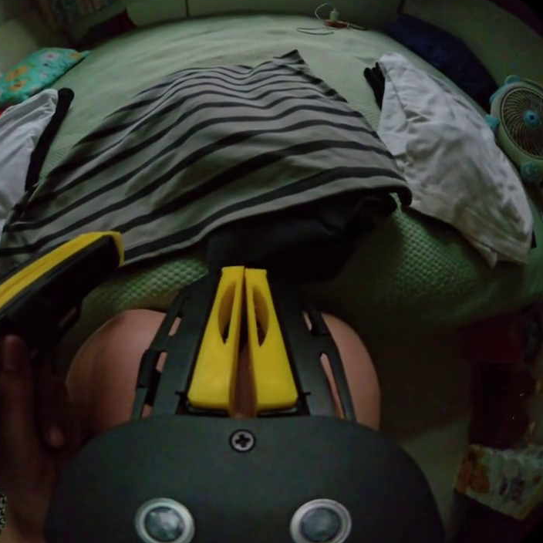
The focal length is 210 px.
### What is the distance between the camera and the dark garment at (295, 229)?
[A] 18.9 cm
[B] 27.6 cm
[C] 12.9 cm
[A] 18.9 cm

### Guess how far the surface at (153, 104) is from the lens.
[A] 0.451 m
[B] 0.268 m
[B] 0.268 m

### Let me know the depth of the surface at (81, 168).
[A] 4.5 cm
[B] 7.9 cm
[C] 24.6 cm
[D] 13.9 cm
[C] 24.6 cm

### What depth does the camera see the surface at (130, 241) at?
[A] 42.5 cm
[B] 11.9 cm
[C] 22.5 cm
[C] 22.5 cm

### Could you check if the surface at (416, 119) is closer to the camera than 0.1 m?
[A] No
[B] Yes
[A] No

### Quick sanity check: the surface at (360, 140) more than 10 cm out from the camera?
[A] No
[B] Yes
[B] Yes

